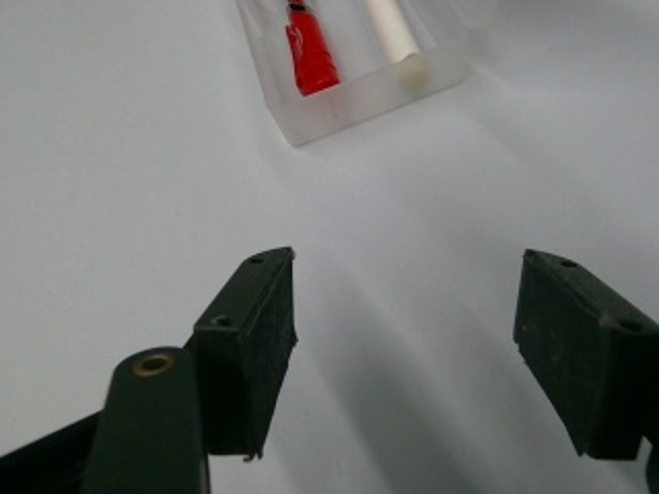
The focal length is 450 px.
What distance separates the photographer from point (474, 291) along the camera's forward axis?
0.124 meters

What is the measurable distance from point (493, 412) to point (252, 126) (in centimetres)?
13.3

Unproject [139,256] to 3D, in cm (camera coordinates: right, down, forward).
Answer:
(-6.7, 0.3, 16.3)

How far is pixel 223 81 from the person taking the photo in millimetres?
195

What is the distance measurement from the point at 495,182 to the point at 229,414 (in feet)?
0.349

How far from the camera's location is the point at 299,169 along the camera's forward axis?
0.162 metres

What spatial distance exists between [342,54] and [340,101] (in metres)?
0.041

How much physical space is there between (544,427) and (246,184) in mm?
122

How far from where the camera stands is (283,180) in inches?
6.36

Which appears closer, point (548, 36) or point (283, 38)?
point (548, 36)

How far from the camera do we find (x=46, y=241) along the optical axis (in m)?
0.179

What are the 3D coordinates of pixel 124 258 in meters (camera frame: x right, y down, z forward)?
(-0.072, 0.004, 0.164)

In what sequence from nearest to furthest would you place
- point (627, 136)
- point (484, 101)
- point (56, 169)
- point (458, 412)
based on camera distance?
point (458, 412)
point (627, 136)
point (484, 101)
point (56, 169)

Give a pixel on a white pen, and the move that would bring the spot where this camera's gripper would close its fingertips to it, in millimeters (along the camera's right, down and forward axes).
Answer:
[390, 31], offset (6, -88, 56)

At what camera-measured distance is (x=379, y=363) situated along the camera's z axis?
0.122 meters

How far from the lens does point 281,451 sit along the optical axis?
119mm

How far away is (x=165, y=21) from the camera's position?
0.749 ft

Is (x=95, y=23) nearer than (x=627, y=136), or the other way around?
(x=627, y=136)

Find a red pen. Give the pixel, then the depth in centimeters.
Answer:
(309,50), 17.6 centimeters
